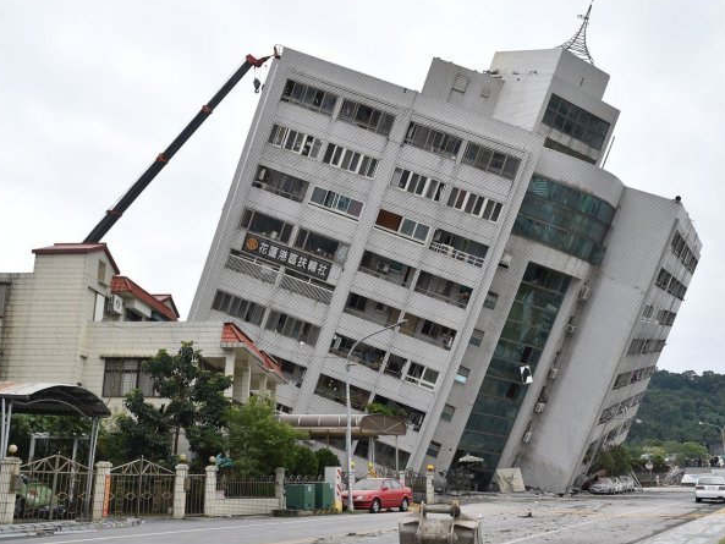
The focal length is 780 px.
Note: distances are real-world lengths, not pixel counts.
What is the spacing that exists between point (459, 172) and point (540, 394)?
20.3m

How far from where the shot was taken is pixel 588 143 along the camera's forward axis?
66173mm

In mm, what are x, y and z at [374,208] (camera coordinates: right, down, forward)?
(873, -4470, 54856)

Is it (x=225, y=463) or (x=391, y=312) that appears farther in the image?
(x=391, y=312)

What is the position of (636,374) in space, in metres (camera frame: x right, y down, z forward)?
(26.72, 10.01, 75.09)

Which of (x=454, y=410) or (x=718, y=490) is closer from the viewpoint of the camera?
(x=718, y=490)

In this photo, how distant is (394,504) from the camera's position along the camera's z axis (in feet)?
111

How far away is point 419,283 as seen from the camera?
55.4 metres

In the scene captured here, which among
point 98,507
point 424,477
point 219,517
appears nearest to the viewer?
point 98,507

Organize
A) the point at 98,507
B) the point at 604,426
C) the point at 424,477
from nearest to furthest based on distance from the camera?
the point at 98,507
the point at 424,477
the point at 604,426

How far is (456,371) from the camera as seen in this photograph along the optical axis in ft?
181

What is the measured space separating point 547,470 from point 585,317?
12784mm

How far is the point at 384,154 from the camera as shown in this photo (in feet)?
182

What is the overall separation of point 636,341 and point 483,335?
1590 cm

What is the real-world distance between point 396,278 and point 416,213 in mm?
4784

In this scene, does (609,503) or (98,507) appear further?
(609,503)

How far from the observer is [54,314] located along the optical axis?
36.9m

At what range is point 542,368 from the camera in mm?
61993

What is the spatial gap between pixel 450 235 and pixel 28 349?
29.4 meters

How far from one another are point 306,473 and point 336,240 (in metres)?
22.2

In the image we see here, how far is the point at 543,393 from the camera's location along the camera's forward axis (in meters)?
63.4

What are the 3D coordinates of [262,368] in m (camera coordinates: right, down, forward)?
(-5.49, 5.30, 42.60)

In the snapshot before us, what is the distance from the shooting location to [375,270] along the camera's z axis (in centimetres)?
5533
